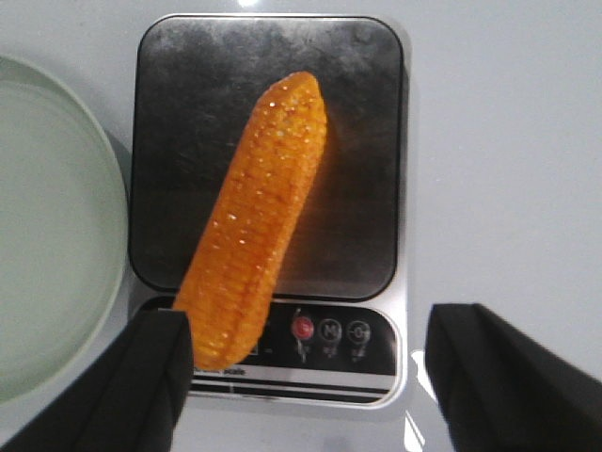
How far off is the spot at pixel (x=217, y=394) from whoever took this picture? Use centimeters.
24.7 centimeters, roughly.
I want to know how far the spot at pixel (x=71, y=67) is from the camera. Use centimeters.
Looks like 28.6 centimeters.
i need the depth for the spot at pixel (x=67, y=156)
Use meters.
Depth: 0.277 meters.
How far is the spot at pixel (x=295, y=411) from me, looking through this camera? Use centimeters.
Close to 26.7 centimeters.
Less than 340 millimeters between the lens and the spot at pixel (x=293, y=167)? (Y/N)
Y
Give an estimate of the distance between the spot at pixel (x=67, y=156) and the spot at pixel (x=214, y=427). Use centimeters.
My estimate is 18.1 centimeters.
